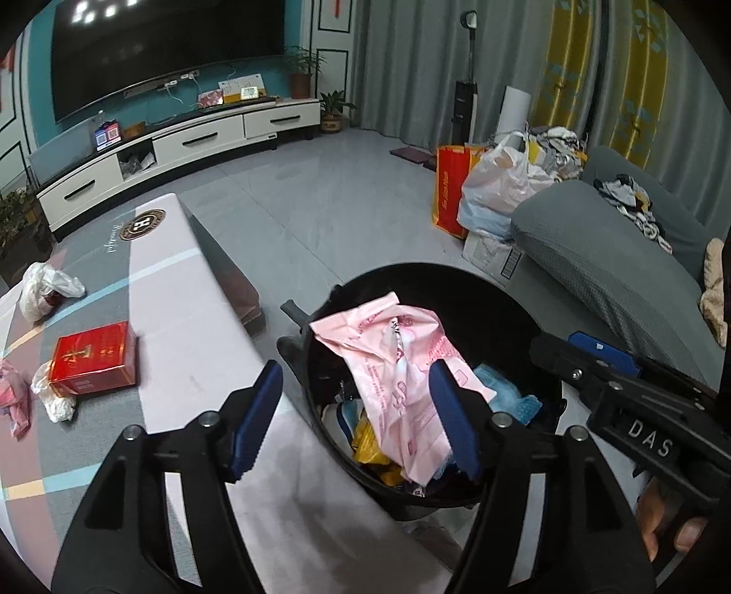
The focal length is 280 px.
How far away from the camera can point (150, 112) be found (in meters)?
1.142

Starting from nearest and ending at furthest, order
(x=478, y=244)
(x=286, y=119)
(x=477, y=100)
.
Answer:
(x=478, y=244), (x=477, y=100), (x=286, y=119)

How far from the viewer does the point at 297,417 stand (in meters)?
0.171

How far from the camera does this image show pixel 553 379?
190 millimetres

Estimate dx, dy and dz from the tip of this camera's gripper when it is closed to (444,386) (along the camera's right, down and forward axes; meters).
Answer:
(0.034, 0.000, -0.032)

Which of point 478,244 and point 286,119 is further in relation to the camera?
point 286,119

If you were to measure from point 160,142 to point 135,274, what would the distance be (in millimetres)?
1529

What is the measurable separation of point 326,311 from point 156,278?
0.196 meters

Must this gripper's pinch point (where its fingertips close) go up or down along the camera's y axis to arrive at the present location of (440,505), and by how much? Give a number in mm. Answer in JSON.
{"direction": "down", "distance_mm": 88}

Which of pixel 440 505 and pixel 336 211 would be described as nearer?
pixel 440 505

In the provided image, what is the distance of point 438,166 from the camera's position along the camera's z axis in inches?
37.78

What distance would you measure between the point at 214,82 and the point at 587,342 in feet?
7.170

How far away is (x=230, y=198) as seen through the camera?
122.0 centimetres

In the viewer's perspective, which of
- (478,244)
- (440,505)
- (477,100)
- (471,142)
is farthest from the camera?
(471,142)

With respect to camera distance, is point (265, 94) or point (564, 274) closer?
point (564, 274)

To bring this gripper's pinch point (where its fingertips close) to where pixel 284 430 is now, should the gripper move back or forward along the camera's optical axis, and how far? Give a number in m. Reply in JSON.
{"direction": "forward", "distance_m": 0.034}

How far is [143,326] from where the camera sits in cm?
20.7

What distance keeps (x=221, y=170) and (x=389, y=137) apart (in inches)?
54.78

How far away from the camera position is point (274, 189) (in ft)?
4.200

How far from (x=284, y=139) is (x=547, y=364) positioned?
2.251 metres

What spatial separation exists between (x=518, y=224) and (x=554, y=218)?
98 millimetres

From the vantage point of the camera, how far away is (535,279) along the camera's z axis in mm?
570

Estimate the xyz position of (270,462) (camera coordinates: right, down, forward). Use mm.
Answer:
(-53, 105, 148)

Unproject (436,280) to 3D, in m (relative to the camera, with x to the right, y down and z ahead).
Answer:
(0.083, -0.014, 0.278)

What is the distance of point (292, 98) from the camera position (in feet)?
5.576

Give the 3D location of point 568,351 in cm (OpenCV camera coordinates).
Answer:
(10.6, 2.8, 10.8)

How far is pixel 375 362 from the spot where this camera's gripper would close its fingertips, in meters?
0.052
